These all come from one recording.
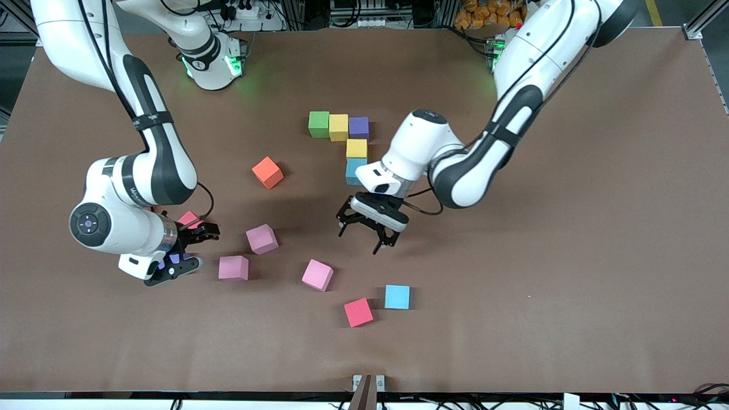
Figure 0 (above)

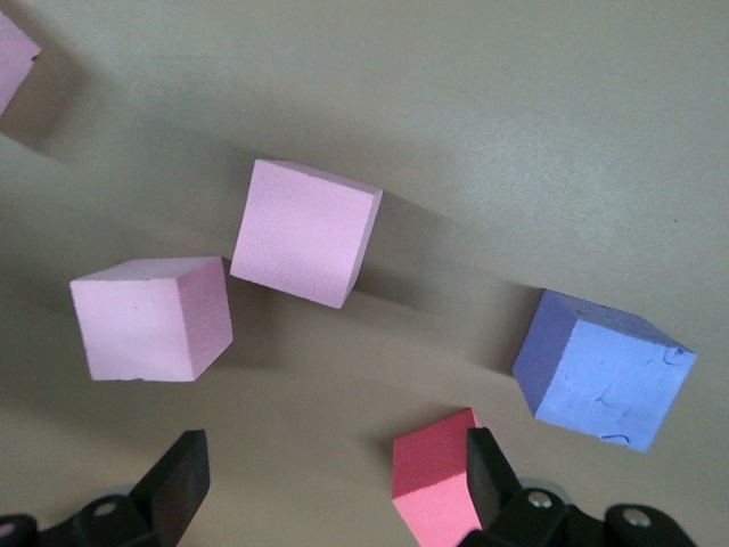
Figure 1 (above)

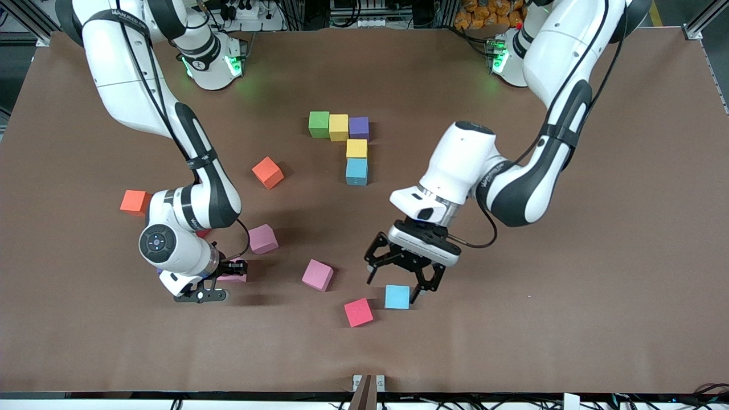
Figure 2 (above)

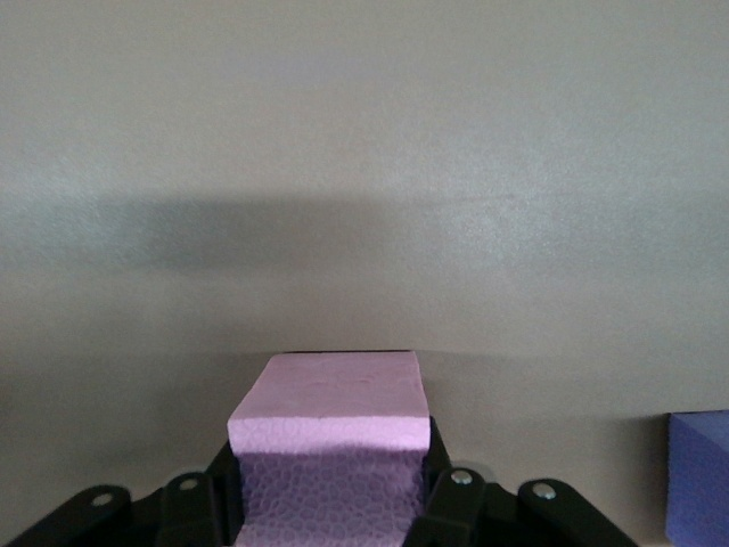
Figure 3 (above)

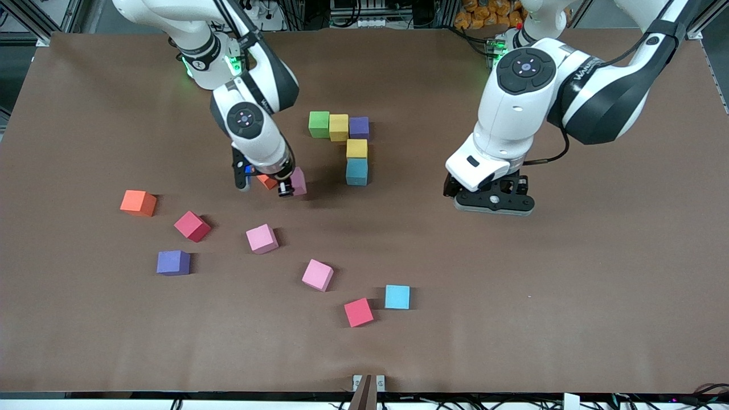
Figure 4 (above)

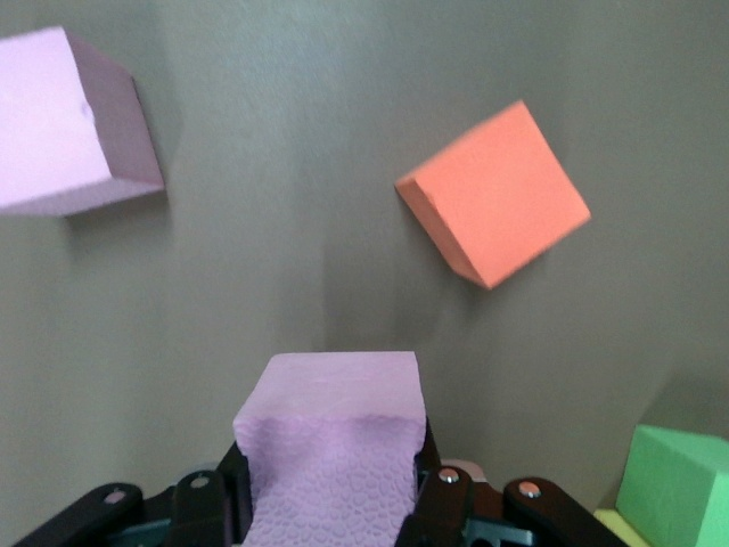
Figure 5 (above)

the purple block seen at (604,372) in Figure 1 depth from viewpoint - 8.7 inches
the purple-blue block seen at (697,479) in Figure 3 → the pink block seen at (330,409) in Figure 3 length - 6.1 inches
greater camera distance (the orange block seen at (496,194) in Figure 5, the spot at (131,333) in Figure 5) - the spot at (131,333) in Figure 5
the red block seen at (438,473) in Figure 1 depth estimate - 10.1 inches
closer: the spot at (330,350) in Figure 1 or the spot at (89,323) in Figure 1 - the spot at (89,323) in Figure 1
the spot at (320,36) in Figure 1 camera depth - 9.9 inches
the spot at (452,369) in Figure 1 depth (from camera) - 11.5 inches
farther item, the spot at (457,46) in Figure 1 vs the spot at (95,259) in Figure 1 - the spot at (95,259) in Figure 1
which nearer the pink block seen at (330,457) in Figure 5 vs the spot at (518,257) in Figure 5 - the pink block seen at (330,457) in Figure 5
